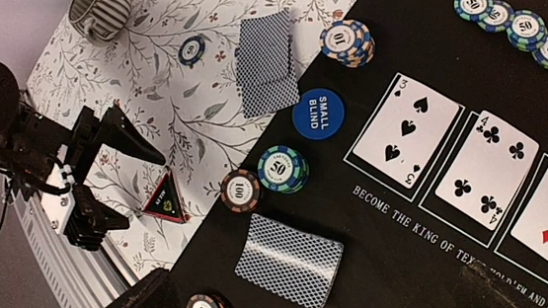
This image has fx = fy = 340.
Would light from a torch held at the lone dark chip seen at (193, 50) have to travel left or right across the picture to reach the ribbed mug? Return JSON.
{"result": "left"}
In standard image coordinates, is the x value of the ribbed mug greater than half the image width? Return JSON.
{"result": "no"}
If you tore the picture into two strips with a vertical tear separating the lone dark chip seen at (193, 50) from the round blue SMALL BLIND button seen at (318, 113), which strip would the round blue SMALL BLIND button seen at (318, 113) be on, the left or right strip? Return JSON.
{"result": "right"}
